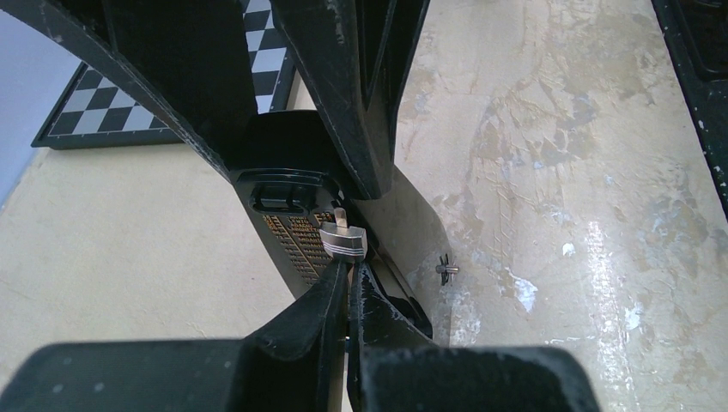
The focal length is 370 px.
Is the spot at (291, 115) more in the foreground than the spot at (561, 103)? Yes or no?
Answer: yes
Is the spot at (187, 164) more in the foreground than the spot at (451, 282)? Yes or no?
Answer: no
Is the spot at (55, 47) more in the foreground than the spot at (525, 245)? Yes or no?
Answer: no
What's the distance from my viewpoint to the spot at (709, 364)? [cm]
Answer: approx. 22.7 cm
How far do you reckon the spot at (709, 364) is from the spot at (451, 282)? [cm]
Answer: approx. 16.3 cm
